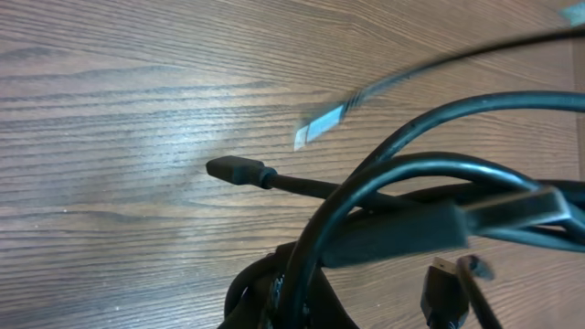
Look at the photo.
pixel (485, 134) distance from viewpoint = 493 millimetres
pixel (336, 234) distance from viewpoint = 74 millimetres
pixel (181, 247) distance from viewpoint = 261 millimetres
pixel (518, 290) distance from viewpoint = 524 millimetres
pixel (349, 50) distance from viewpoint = 361 millimetres
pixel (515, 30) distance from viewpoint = 552 millimetres
